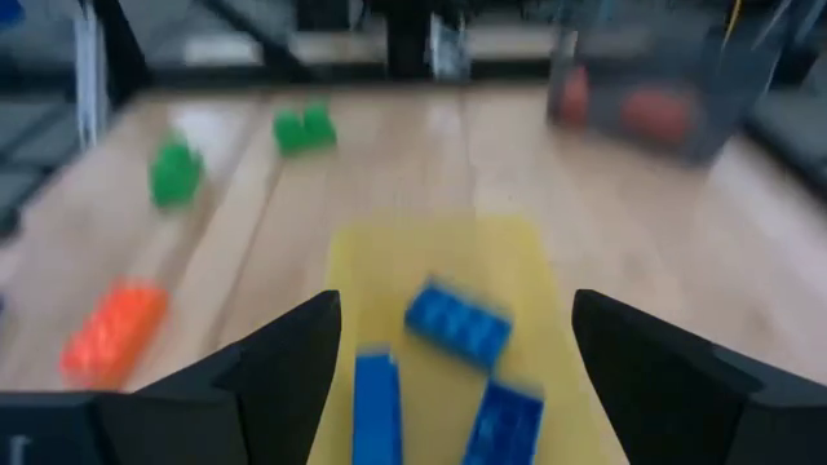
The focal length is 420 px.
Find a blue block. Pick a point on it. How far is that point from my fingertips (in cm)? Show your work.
Where the fingertips would meet: at (455, 306), depth ≈ 10.9 cm
Blue block: at (377, 407), depth ≈ 20.9 cm
Forward = object depth − fingertip depth = 20.9 − 10.9 = 10.0 cm
Right of the fingertips ≈ -2.9 cm
Down from the fingertips ≈ 6.8 cm
Total distance = √(forward² + right² + down²) = √(10.0² + (-2.9)² + 6.8²) = 12.4 cm
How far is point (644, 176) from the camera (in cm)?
39.6
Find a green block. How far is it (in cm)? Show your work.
Location: (176, 168)
Edges: (175, 141), (175, 204)
Size in pixels = 204 − 141 = 63 px
True size ≈ 5.9 cm
Distance from the camera = focal length × true size / size in pixels = 420 × 5.9 / 63 = 39.3 cm
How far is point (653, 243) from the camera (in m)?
0.333
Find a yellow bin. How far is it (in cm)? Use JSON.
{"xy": [474, 251], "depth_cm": 31.9}
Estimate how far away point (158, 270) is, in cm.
32.0
